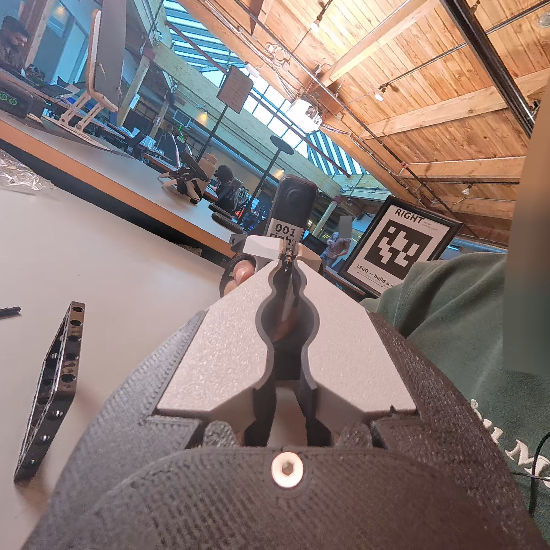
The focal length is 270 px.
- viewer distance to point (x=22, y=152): 570 mm
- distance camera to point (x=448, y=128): 3881 mm
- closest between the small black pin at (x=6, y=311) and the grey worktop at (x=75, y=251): The small black pin
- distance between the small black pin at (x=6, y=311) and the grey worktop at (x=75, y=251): 174 mm
